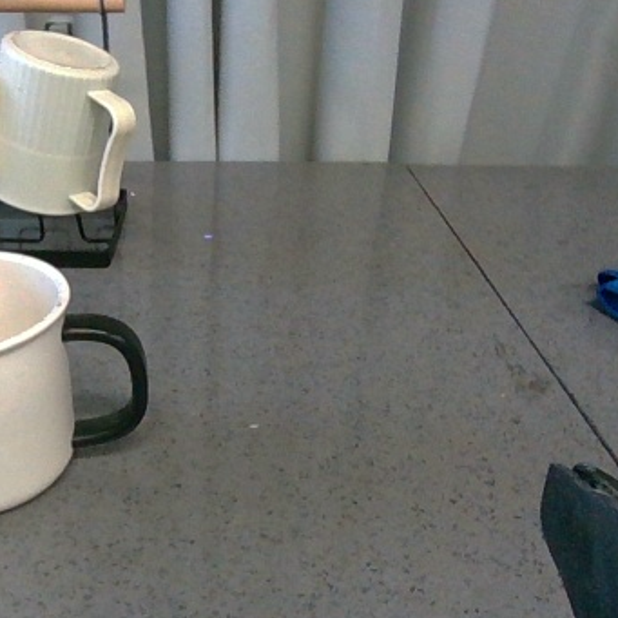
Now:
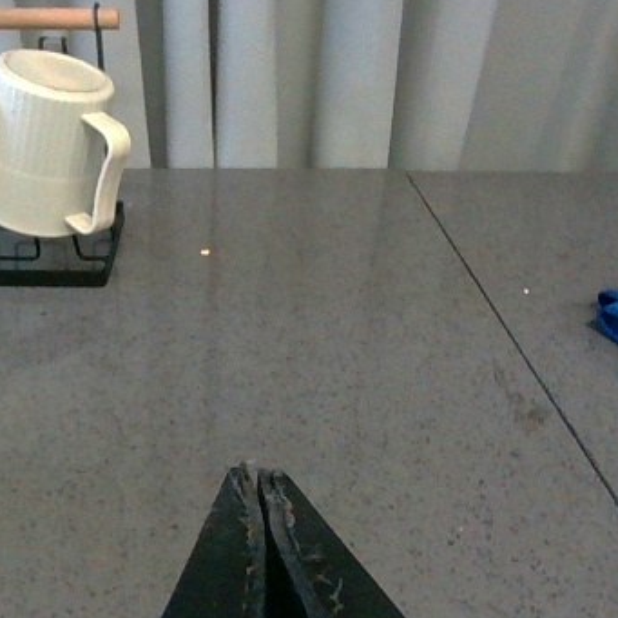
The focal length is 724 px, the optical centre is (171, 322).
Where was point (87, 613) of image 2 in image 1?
[91, 564]
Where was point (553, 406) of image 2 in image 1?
[554, 377]
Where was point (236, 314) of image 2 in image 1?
[238, 293]
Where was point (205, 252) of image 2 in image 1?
[208, 237]
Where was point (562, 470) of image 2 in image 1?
[564, 435]
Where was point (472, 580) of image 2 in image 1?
[474, 535]
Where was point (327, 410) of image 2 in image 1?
[329, 380]
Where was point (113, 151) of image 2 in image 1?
[118, 128]
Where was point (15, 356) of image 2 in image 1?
hidden
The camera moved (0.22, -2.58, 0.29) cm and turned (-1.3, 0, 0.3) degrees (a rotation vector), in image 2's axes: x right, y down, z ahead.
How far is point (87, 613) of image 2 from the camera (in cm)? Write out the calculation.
In image 1: (91, 564)
Lens distortion: small
Without the rotation = (91, 564) rotated by (1.3, 0, -0.3) degrees = (93, 546)
Shift in y = 546 − 613 = -67 px
Pixels from centre = 546 − 322 = 224 px
Depth = (focal length × move down − pixels from centre × move ahead) / shift = (724 × (-2.58) − 224 × 0.29) / (-67) = (-1867.92 − 64.96) / (-67) = -1932.88 / (-67) = 28.8 cm
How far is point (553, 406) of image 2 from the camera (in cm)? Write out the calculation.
In image 1: (554, 377)
Lens distortion: small
Without the rotation = (554, 377) rotated by (1.3, 0, -0.3) degrees = (554, 359)
Shift in y = 359 − 406 = -47 px
Pixels from centre = 359 − 322 = 37 px
Depth = (focal length × move down − pixels from centre × move ahead) / shift = (724 × (-2.58) − 37 × 0.29) / (-47) = (-1867.92 − 10.73) / (-47) = -1878.65 / (-47) = 40.0 cm
